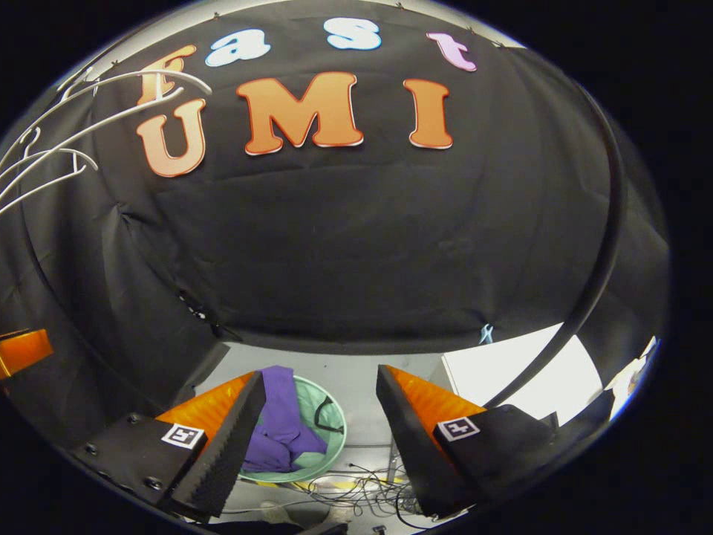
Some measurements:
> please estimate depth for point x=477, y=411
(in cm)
8.3 centimeters
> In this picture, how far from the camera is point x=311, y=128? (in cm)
60.5 centimeters
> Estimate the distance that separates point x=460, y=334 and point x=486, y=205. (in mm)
745 millimeters
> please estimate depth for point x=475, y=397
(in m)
0.430 meters
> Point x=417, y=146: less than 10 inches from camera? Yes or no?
No
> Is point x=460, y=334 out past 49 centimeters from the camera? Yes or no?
Yes
